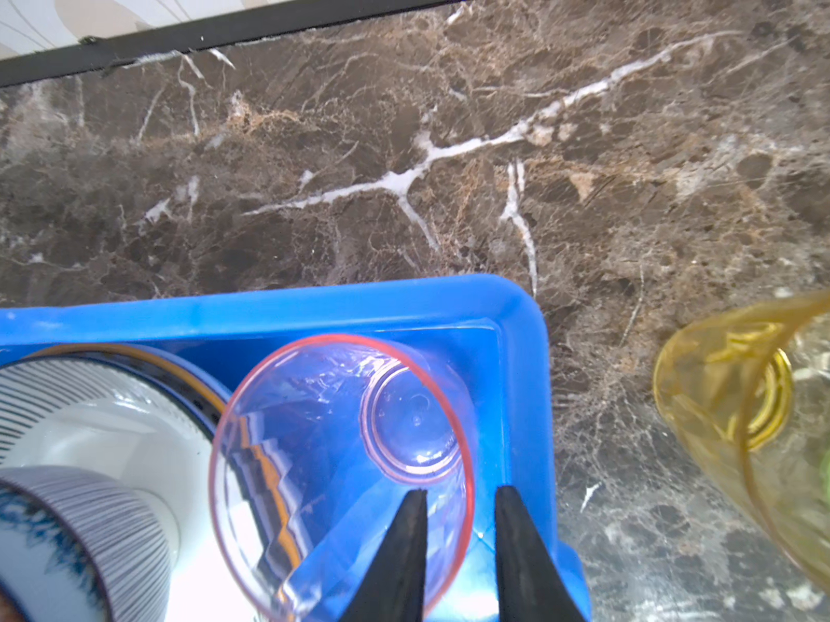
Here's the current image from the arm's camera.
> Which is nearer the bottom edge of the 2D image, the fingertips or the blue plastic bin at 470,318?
The fingertips.
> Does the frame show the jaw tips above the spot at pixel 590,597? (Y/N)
Y.
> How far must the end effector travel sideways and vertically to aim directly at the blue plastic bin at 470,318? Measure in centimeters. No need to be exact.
0 cm to the right; 4 cm up.
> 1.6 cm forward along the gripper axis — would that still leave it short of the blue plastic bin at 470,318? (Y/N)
Y.
